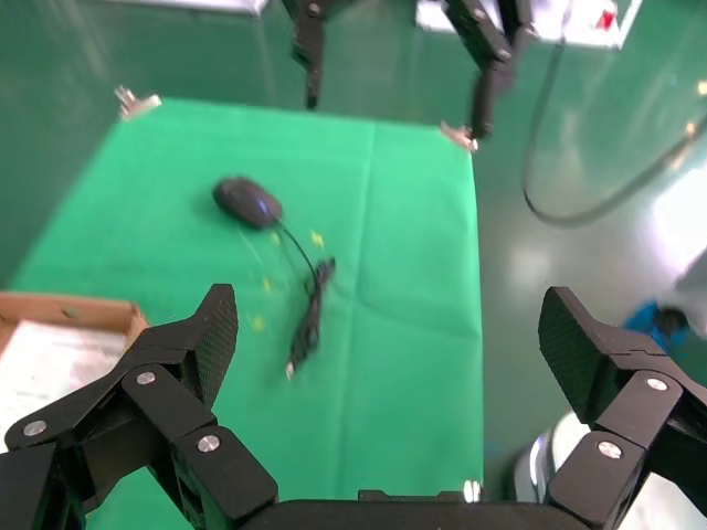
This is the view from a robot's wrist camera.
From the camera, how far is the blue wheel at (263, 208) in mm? Close to 645 millimetres.
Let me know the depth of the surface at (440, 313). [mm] Roughly 585 millimetres from the viewpoint.
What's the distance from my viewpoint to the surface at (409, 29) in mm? Approximately 2308 millimetres.
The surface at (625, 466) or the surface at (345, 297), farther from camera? That's the surface at (345, 297).
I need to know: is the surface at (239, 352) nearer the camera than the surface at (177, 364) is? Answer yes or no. No.
